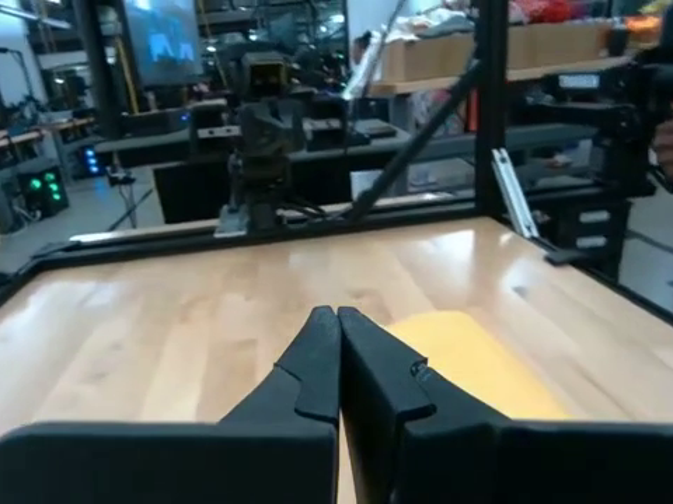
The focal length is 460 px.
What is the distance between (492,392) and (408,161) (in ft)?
1.60

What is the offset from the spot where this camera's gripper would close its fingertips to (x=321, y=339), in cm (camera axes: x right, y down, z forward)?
(-0.4, -0.4, -2.5)

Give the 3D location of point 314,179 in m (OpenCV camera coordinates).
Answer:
(-0.056, -0.179, 1.130)

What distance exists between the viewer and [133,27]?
3.110 ft

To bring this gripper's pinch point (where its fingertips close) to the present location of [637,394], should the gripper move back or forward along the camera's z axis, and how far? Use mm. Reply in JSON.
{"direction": "forward", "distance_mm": 237}

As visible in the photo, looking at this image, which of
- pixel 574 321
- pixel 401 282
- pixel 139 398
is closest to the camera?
pixel 139 398

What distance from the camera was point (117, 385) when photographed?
397 mm

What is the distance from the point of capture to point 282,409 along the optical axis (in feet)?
0.20

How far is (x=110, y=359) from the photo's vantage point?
437 mm

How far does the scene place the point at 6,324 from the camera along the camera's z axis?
521 millimetres

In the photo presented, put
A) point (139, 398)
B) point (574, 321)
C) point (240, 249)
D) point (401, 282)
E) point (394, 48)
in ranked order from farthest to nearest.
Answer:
point (394, 48) → point (240, 249) → point (401, 282) → point (574, 321) → point (139, 398)

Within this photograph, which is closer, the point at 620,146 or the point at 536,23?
the point at 620,146

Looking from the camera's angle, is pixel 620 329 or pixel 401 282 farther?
pixel 401 282

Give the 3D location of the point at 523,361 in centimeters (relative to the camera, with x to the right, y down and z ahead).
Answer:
(15.5, 9.2, 39.1)

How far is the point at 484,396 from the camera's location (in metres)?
0.30

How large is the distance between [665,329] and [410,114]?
225.9cm

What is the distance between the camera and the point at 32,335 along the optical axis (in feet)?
1.61

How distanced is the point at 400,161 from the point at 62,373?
55.1 centimetres

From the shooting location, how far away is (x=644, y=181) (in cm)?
79.9

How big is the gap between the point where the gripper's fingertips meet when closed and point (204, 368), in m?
0.34

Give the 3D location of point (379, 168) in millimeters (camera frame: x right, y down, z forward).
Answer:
(106, -212, 1173)

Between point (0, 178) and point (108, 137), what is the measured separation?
4.15 meters

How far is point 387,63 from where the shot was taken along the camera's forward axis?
8.075 ft

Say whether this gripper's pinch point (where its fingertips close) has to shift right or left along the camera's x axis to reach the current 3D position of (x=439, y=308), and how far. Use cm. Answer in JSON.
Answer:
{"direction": "right", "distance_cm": 10.7}

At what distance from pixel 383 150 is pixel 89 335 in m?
0.85

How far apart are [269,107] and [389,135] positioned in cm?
75.3
